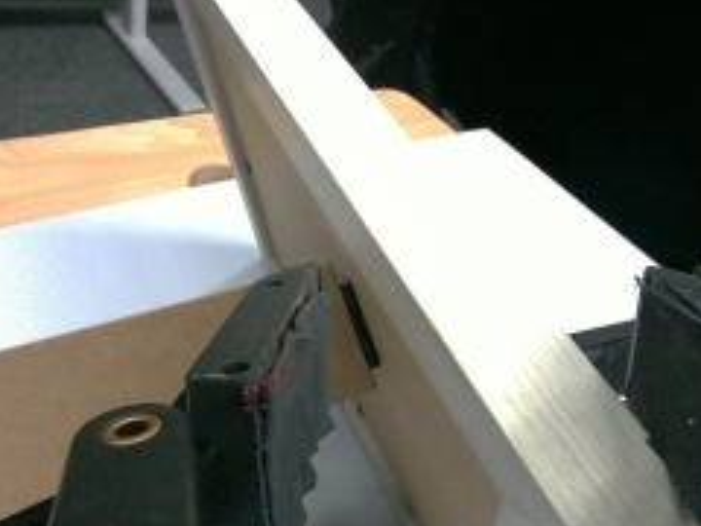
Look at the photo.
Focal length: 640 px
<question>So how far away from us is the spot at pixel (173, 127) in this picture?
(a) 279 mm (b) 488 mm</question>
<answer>(b) 488 mm</answer>
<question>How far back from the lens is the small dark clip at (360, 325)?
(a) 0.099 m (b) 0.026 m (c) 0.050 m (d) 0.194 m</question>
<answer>(d) 0.194 m</answer>
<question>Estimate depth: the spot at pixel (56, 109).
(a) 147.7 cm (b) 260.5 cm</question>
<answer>(a) 147.7 cm</answer>
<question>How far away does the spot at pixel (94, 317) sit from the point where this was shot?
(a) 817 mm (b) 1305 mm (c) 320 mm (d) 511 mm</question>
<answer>(c) 320 mm</answer>
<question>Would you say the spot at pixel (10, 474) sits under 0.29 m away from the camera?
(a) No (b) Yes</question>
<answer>(b) Yes</answer>
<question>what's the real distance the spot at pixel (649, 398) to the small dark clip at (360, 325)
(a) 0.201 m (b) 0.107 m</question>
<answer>(b) 0.107 m</answer>
